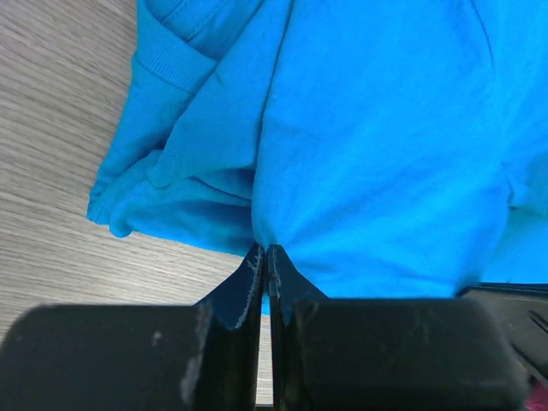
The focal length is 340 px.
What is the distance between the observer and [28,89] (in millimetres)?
116

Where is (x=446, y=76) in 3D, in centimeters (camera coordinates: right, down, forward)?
(8.6, -6.6, 16.8)

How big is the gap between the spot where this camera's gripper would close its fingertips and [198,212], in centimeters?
3.5

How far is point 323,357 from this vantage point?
0.031 m

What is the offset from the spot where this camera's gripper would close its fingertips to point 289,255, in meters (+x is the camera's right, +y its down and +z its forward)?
(0.011, 0.005, 0.015)

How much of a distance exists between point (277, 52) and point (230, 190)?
60mm

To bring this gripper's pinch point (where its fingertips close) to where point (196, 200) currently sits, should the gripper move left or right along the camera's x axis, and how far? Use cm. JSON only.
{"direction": "left", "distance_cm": 3.1}

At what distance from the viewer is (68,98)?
122 mm

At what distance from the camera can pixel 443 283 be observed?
21.0 cm

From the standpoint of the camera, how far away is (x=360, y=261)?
0.610 ft

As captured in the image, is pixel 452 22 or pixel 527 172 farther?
pixel 527 172

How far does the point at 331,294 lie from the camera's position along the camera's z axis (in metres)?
0.191

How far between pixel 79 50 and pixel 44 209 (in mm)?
66

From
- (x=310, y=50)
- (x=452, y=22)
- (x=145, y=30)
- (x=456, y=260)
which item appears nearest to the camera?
(x=145, y=30)

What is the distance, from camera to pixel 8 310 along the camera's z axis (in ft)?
0.509

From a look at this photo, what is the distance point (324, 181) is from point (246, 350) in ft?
0.385

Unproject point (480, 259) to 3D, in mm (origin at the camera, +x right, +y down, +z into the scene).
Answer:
(134, 34, 216)

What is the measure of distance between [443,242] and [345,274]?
2.77 inches

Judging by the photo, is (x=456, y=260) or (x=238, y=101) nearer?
(x=238, y=101)

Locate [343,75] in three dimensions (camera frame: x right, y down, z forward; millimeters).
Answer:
(30, -57, 146)

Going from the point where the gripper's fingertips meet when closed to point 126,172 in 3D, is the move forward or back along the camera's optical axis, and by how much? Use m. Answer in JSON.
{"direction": "back", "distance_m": 0.018}

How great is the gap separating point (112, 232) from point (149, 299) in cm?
5.7

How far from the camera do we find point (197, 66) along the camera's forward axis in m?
0.125

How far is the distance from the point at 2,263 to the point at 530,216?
0.329 m

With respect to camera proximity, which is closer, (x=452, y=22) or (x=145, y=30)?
(x=145, y=30)

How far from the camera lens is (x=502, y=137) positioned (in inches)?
7.92

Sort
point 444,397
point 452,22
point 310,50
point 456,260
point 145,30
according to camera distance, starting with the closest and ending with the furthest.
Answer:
point 444,397
point 145,30
point 310,50
point 452,22
point 456,260
